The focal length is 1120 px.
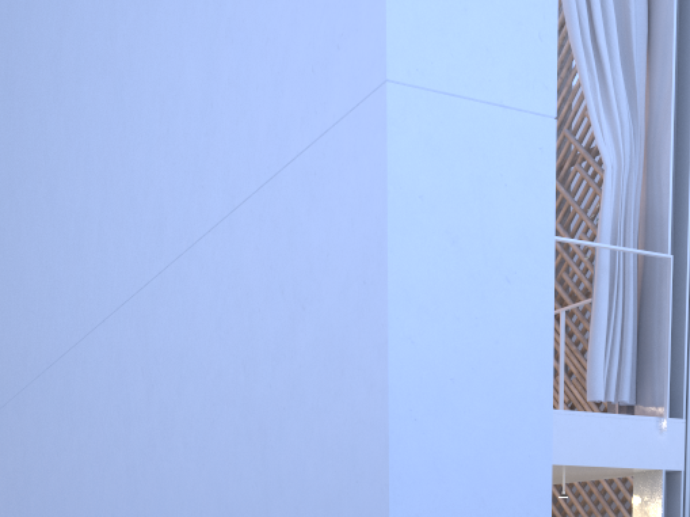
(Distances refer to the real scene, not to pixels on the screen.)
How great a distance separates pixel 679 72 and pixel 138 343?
2.54 meters

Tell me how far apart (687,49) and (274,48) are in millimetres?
2774

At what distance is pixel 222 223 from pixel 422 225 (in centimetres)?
50

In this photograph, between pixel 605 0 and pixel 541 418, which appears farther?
pixel 605 0

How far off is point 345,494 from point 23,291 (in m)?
2.02

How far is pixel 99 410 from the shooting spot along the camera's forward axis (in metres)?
2.23

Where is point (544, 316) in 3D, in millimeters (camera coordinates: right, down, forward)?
(203, 55, 1200)

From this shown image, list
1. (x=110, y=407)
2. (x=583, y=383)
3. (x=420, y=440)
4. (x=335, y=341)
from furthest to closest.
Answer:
(x=583, y=383)
(x=110, y=407)
(x=335, y=341)
(x=420, y=440)

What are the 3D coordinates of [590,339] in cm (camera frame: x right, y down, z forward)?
(78, 24, 369)

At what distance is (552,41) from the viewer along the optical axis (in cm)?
127

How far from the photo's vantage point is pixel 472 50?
4.02 ft

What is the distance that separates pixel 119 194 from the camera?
6.97ft

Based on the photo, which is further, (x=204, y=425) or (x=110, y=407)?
(x=110, y=407)

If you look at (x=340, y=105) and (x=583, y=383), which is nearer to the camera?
(x=340, y=105)

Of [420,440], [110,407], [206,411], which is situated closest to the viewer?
[420,440]

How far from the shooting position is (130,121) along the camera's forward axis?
2.07 meters

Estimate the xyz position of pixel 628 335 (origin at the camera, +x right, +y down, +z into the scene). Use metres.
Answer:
(0.91, 0.23, 3.73)

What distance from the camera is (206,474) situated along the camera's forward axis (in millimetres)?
1608

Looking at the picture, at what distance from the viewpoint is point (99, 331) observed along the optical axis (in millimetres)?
2246

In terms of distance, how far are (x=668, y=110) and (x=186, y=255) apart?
8.16 ft

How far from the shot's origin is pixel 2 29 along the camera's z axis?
3322mm

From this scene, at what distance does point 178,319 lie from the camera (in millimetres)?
1769

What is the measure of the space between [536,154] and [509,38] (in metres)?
0.11
